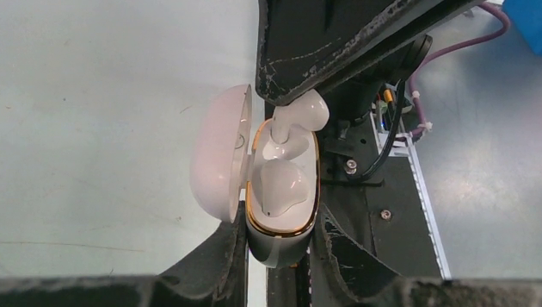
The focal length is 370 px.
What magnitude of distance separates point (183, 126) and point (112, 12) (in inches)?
7.22

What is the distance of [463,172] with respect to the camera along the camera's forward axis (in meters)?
0.38

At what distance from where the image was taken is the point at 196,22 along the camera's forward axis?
1.487 feet

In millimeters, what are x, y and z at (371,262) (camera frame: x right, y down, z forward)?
(24, 26, 86)

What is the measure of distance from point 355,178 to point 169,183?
167 millimetres

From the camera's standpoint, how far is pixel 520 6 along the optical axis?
0.57m

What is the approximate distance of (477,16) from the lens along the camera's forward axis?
23.13 inches

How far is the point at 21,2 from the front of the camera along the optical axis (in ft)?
1.38

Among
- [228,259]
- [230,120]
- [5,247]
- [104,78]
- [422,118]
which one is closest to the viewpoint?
[228,259]

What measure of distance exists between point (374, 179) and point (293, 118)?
0.25 m

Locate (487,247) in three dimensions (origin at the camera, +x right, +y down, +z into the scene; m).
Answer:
(0.203, 0.088, 0.332)

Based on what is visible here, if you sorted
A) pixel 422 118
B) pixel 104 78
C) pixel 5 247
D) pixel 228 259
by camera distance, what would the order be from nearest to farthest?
pixel 228 259
pixel 5 247
pixel 104 78
pixel 422 118

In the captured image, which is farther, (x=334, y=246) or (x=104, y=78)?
(x=104, y=78)

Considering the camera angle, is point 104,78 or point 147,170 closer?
point 147,170

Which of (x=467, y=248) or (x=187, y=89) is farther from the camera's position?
(x=187, y=89)

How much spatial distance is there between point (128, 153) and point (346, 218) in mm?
200

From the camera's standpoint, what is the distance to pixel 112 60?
39.2cm

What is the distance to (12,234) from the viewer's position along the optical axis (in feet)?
0.90

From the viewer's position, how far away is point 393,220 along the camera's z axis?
33.0 centimetres

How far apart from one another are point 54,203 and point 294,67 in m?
0.26

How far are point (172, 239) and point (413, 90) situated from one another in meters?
0.32

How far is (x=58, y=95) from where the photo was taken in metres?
0.35

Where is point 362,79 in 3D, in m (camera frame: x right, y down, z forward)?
(0.083, -0.067, 0.333)
